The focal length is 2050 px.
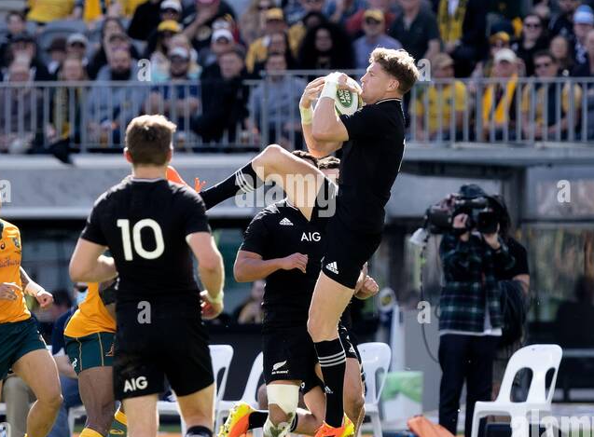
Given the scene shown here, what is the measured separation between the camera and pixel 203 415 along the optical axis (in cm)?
865

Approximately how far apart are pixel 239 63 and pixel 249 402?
714cm

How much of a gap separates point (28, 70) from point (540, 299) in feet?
21.6

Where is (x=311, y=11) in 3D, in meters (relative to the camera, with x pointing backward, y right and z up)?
(-21.83, 0.16, 2.21)

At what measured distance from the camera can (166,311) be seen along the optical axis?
27.8 feet

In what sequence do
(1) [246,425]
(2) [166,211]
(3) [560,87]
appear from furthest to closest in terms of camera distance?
(3) [560,87] > (1) [246,425] > (2) [166,211]

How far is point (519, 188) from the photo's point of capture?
23.7 meters

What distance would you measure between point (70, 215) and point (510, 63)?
5.09m

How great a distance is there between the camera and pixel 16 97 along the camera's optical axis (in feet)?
73.4

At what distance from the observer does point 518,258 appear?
1631 cm

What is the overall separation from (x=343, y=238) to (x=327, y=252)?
157 millimetres

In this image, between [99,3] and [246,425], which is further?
[99,3]

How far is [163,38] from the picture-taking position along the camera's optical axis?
22260 mm

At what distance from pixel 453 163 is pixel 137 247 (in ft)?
45.9

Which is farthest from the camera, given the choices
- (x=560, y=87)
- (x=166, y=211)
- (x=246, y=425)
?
(x=560, y=87)

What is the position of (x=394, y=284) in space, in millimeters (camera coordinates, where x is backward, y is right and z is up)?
(-23564, 1127, -762)

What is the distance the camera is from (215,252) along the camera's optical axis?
27.6 ft

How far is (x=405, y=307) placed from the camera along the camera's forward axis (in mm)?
22749

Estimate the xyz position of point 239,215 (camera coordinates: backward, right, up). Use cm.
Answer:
(-2258, -64, 3)

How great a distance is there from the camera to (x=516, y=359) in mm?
15626

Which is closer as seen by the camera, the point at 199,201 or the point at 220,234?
the point at 199,201

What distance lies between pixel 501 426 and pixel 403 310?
6472 millimetres

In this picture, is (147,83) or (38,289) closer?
(38,289)
